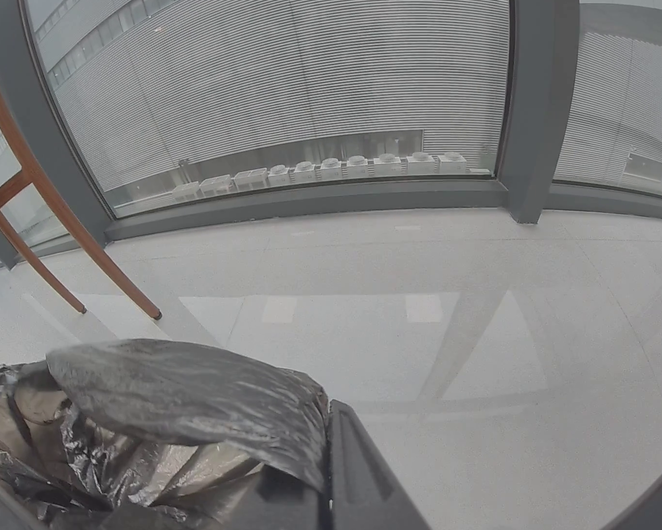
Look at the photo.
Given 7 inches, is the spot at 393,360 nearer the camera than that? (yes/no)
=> no
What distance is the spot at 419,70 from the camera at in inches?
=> 19.6
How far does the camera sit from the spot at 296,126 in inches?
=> 24.7
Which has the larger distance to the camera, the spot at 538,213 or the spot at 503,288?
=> spot at 538,213
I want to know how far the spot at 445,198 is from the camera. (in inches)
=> 24.9
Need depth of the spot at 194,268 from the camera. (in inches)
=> 23.9
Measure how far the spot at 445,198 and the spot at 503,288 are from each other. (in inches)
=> 12.0
